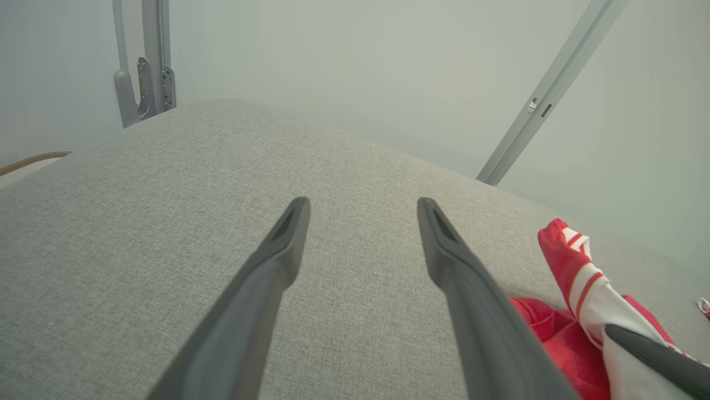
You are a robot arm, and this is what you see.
depth reading for pixel <349, 55> (cm)	67.9
depth reading for pixel <630, 82> (cm)	62.0
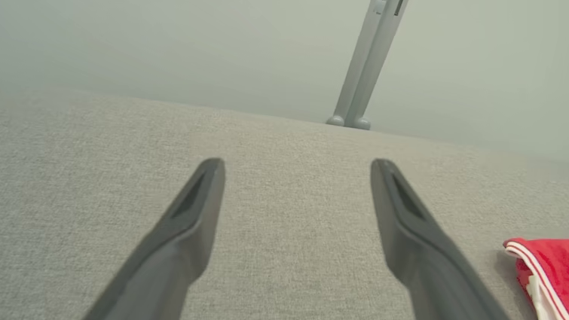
depth reading for pixel <216, 196> (cm)	9.4
depth reading for pixel <185, 26> (cm)	65.0
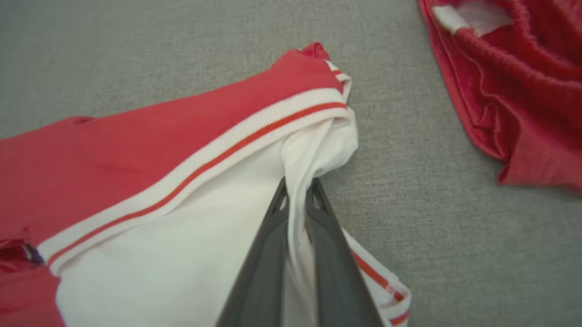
depth reading for pixel <161, 238> (cm)	10.8
depth reading for pixel <474, 284> (cm)	10.0
